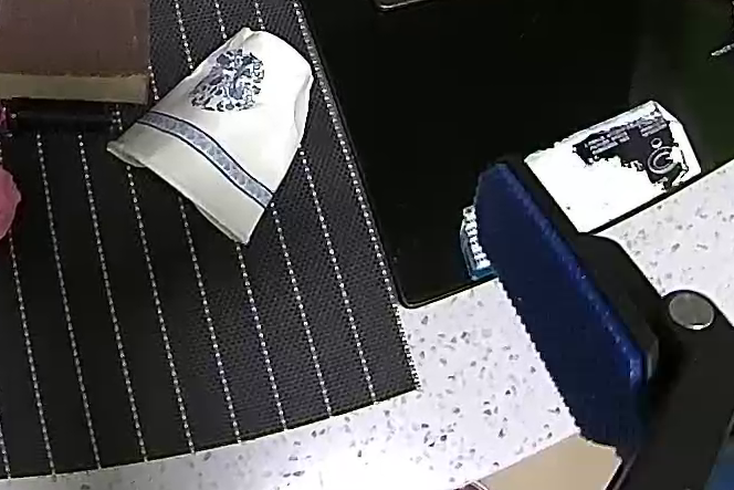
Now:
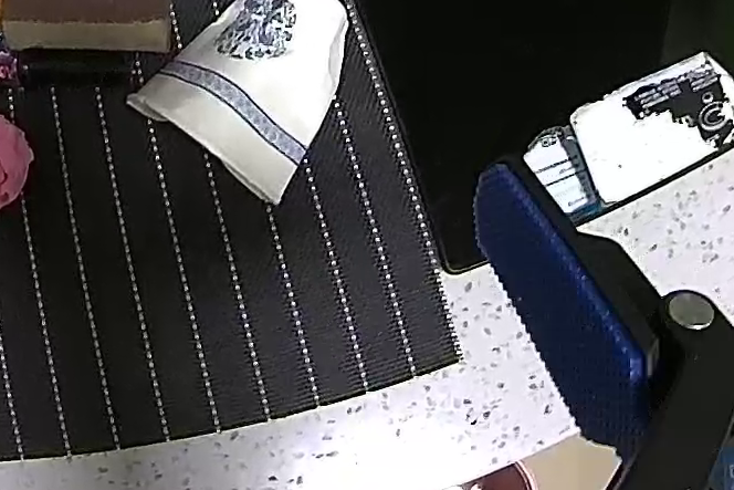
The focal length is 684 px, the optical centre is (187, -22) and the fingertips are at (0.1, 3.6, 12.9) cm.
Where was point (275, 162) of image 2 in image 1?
[244, 205]
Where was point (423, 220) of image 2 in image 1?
[382, 259]
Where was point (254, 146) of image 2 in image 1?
[225, 191]
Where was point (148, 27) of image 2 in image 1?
[128, 81]
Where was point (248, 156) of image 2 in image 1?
[219, 200]
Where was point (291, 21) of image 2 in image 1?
[259, 77]
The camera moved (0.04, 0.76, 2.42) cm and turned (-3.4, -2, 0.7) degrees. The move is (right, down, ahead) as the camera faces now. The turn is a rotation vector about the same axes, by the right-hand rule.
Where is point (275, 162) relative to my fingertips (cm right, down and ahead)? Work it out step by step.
Same point in image 1: (244, 205)
Lens distortion: small
Corrected for the turn = (244, 205) rotated by (3.4, 2, -0.7) degrees = (269, 161)
Parallax in x = 269 - 275 = -6 px, too small to triangulate
Estimated depth ~ 26.2 cm
Right of the camera ~ 3.5 cm
Down from the camera ~ 7.2 cm
From the fingertips = (right, down, depth) - fingertips = (3.5, 7.2, 26.2) - (0.1, 3.6, 12.9) = (3.4, 3.6, 13.3) cm
If I closed now, would that point be between the fingertips? no
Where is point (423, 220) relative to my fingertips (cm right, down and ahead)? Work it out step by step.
Same point in image 1: (382, 259)
Lens distortion: too large to triangulate
Estimated depth ~ 25.9 cm
Right of the camera ~ 9.8 cm
Down from the camera ~ 10.0 cm
From the fingertips = (right, down, depth) - fingertips = (9.8, 10.0, 25.9) - (0.1, 3.6, 12.9) = (9.7, 6.4, 13.0) cm
If I closed now, would that point be between the fingertips? no
